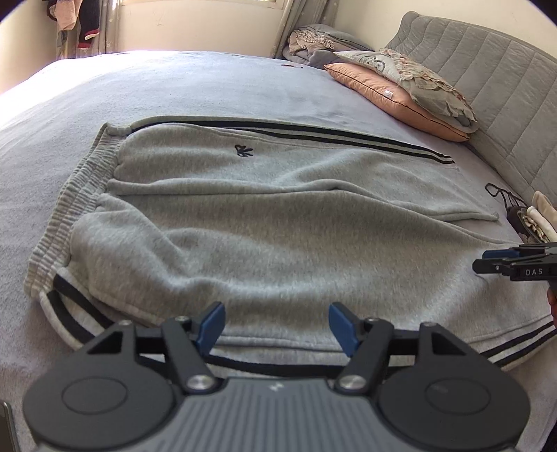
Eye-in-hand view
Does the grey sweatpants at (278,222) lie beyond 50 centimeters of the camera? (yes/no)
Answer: No
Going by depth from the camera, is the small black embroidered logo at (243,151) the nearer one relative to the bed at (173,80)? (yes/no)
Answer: Yes
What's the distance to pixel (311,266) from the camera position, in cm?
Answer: I'd say 22.1 centimeters.
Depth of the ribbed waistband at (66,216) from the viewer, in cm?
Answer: It's roughly 16.4 centimeters from the lens.
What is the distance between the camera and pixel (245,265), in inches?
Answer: Its depth is about 8.2 inches.
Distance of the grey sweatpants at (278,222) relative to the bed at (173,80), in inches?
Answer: Somewhere around 24.4 inches.
